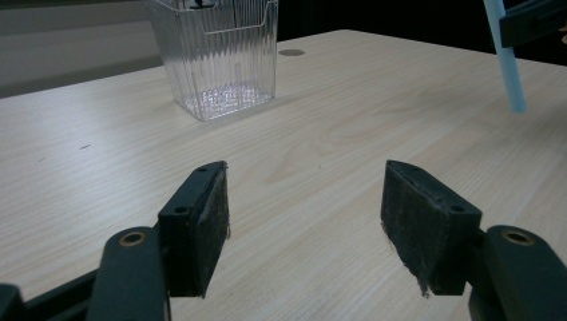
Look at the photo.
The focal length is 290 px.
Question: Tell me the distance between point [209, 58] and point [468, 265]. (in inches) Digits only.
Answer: 9.9

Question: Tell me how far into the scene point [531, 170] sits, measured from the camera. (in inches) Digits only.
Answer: 8.7

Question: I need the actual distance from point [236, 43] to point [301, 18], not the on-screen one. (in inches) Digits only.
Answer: 50.9

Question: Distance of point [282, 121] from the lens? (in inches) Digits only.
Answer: 11.5

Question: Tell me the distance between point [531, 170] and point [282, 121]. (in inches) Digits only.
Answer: 8.2

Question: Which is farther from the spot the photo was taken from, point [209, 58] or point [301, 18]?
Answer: point [301, 18]

